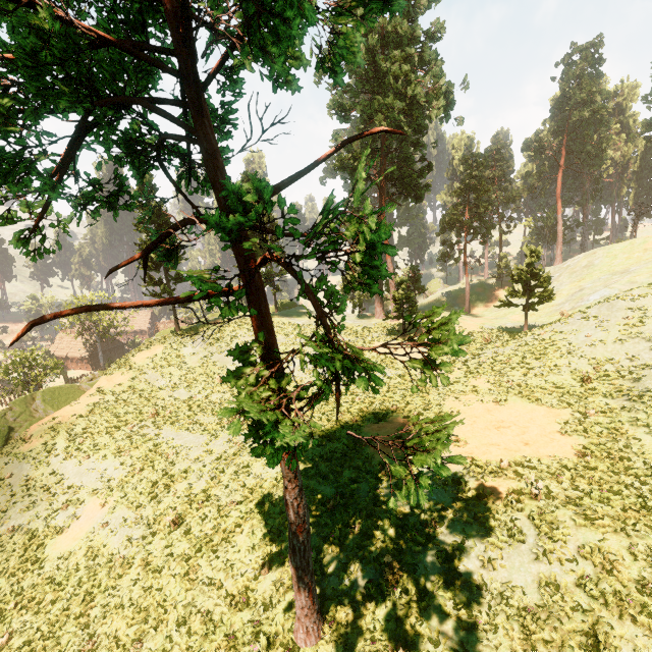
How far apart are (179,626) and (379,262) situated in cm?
1371

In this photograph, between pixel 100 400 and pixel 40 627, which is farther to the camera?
pixel 100 400

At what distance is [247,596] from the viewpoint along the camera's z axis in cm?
1088

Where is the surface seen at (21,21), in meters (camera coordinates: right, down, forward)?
(-3.32, -3.32, 3.56)

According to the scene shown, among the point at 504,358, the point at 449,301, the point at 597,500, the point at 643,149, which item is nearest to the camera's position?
the point at 597,500

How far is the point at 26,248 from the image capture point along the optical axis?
6539 millimetres

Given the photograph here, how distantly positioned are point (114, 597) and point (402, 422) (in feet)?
47.0

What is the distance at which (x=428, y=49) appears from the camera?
3209cm

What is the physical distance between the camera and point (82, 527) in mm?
16500

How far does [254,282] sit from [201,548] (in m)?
12.4

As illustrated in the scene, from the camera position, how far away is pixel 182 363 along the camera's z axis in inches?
1250

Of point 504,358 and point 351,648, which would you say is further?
point 504,358

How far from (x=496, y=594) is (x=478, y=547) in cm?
141

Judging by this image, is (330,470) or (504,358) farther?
(504,358)

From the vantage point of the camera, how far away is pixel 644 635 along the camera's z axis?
696 centimetres

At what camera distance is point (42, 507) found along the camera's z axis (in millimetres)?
17969

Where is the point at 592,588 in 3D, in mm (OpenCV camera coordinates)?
(6525, 6425, 7984)

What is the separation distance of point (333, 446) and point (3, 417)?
2570cm

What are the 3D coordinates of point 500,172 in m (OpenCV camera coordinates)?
(30.78, -27.01, 57.44)

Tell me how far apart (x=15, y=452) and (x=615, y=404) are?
34900 millimetres

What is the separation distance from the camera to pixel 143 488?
17625 mm

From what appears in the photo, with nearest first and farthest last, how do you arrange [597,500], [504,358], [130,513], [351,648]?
1. [351,648]
2. [597,500]
3. [130,513]
4. [504,358]

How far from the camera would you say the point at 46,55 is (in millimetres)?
3768
